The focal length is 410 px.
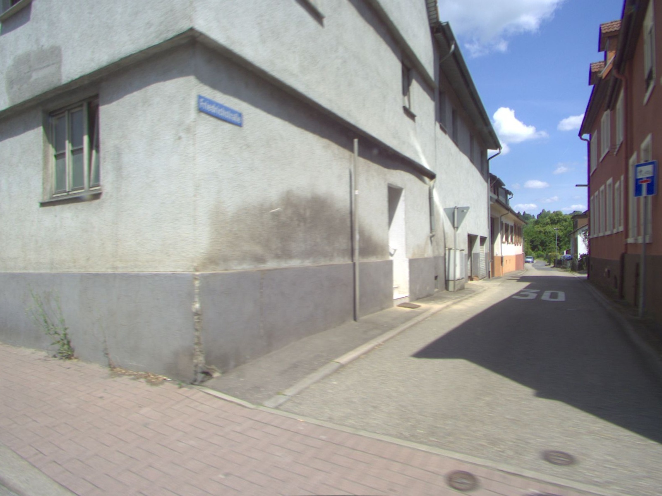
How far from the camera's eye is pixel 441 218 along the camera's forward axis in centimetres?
1263

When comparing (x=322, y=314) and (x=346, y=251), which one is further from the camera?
(x=346, y=251)

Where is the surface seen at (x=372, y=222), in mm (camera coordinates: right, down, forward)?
(820, -479, 7860)

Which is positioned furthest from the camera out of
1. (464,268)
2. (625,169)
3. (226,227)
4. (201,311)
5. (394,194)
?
(464,268)

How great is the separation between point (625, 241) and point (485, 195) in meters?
10.9

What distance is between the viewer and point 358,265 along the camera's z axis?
682cm

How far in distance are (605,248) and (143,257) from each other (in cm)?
1913

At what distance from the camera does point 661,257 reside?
7.16 metres

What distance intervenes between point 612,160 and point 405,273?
38.6 feet

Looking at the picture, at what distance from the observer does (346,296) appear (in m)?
6.63

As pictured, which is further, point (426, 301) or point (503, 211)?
point (503, 211)

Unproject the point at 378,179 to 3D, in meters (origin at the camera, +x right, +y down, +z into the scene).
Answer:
(0.96, -1.32, 8.16)

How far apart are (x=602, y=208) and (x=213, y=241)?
1964 cm

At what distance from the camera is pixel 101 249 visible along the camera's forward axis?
4867 mm

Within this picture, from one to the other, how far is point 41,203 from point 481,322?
23.7 ft

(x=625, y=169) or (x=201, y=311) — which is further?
(x=625, y=169)

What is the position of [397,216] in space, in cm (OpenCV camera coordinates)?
(158, -71, 958)

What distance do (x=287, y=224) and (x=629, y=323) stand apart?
22.1 ft

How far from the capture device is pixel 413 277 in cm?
968

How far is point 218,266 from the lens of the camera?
429 centimetres

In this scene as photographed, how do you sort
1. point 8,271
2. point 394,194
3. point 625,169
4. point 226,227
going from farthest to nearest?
point 625,169
point 394,194
point 8,271
point 226,227

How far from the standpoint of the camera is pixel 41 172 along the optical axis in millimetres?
5664

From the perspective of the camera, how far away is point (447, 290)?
42.0 feet
